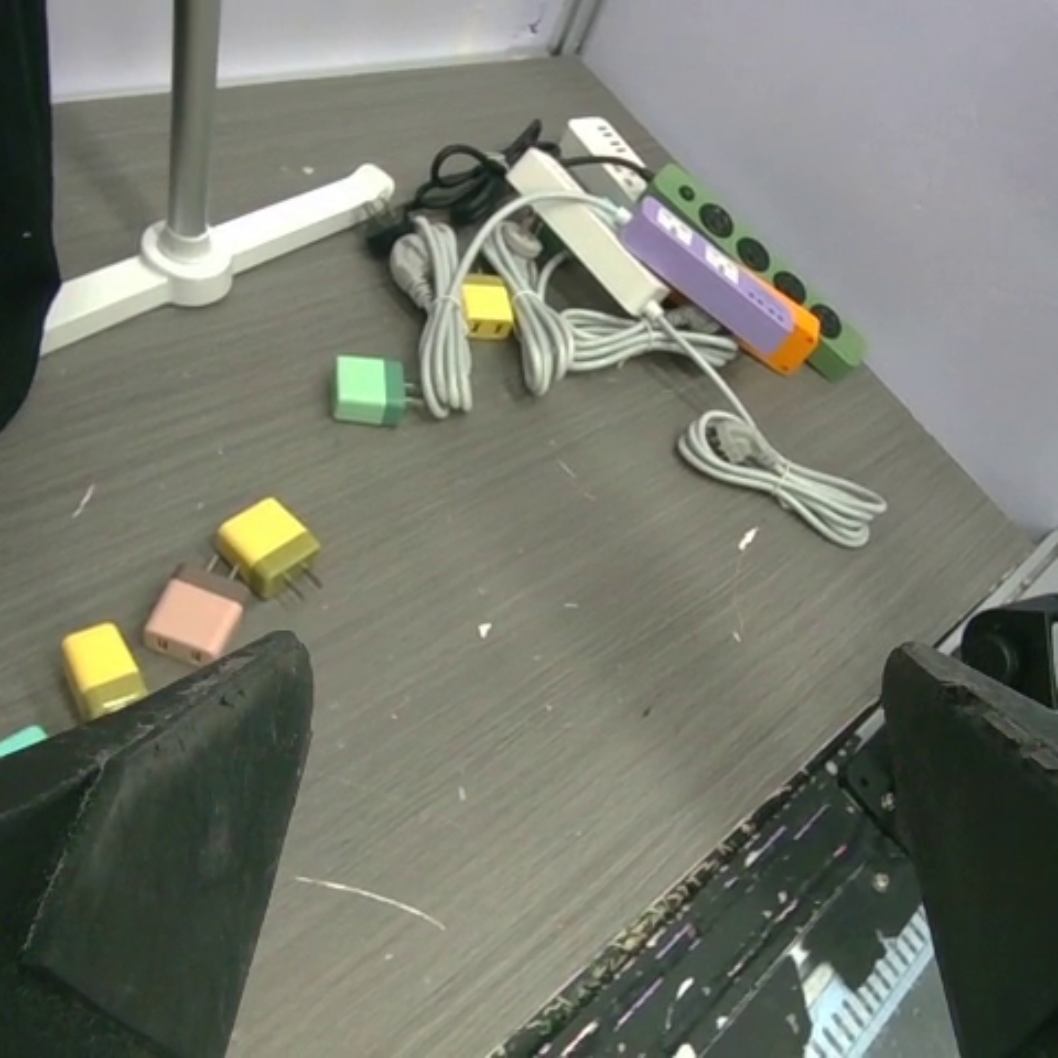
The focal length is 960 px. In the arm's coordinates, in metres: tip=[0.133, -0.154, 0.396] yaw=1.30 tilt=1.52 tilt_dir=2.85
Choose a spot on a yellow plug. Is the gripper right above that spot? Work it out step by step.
Yellow plug: pixel (263, 541)
Spot straight below the gripper: (282, 1039)
Gap right in the picture ≈ -0.062 m
Gap up in the picture ≈ 0.244 m
Picture right, in the arm's axes = (cos(yaw), sin(yaw)) = (cos(1.30), sin(1.30)) = (0.267, 0.964)
Picture up, in the arm's axes = (-sin(yaw), cos(yaw)) = (-0.964, 0.267)
Move = gap right × picture right + gap up × picture up = -0.062 × (0.267, 0.964) + 0.244 × (-0.964, 0.267) = (-0.252, 0.005) m
New position = tip + move = (0.133, -0.154) + (-0.252, 0.005) = (-0.119, -0.149) m
Distance to move = √((-0.252)² + 0.005²) = 0.252 m
Lined up (within 0.02 m)? 0.252 ≥ 0.02, so no
